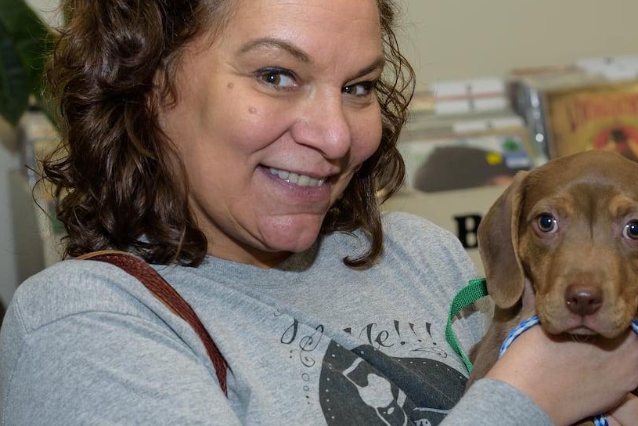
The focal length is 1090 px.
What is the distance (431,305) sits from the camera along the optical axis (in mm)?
1570

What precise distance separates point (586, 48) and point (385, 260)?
7.98 feet

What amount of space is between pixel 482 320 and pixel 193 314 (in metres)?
0.62

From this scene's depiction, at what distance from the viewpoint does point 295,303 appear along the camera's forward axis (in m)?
1.45

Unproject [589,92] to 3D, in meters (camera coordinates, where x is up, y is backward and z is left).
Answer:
(0.35, -3.15, -0.78)

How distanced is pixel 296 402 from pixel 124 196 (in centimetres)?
37

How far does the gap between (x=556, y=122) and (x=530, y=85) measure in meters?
0.14

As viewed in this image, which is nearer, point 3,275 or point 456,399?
point 456,399

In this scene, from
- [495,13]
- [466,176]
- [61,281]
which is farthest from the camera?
[495,13]

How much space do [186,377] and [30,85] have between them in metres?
1.85

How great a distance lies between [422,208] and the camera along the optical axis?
278 cm

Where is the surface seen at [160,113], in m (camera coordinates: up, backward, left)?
(0.13, -1.45, 0.21)

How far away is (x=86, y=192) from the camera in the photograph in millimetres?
1477

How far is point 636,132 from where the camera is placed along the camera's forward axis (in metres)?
3.15

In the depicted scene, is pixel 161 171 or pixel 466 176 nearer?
pixel 161 171

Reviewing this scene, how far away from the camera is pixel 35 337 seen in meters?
1.18

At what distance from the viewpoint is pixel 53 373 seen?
1.15 meters

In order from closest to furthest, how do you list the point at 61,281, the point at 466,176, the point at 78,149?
the point at 61,281 < the point at 78,149 < the point at 466,176

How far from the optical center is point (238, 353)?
1.30 meters

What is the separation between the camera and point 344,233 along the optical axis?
164 centimetres

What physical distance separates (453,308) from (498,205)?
175 mm

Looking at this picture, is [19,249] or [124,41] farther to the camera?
[19,249]

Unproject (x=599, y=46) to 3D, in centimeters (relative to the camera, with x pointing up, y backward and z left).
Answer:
(58, -382, -98)
